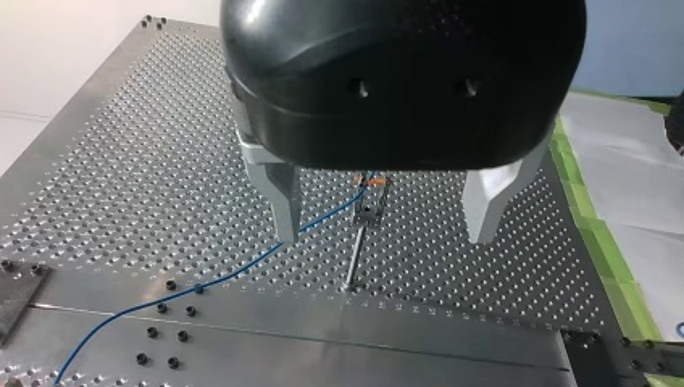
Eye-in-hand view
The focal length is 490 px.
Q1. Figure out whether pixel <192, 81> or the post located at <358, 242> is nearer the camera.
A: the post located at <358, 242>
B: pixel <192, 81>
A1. A: the post located at <358, 242>

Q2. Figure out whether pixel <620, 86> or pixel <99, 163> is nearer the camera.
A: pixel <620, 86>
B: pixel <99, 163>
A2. B: pixel <99, 163>

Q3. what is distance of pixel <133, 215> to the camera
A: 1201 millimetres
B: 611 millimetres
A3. B: 611 millimetres

